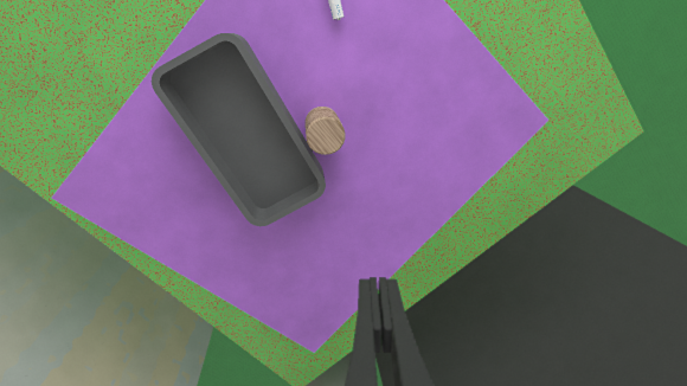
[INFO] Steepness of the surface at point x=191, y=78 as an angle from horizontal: 0 deg
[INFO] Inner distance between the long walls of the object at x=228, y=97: 7 cm
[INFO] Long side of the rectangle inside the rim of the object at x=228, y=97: 16 cm
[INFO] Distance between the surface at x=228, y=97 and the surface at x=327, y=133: 10 cm
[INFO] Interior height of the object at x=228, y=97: 3 cm
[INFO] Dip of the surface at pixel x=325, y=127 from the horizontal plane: 0 deg
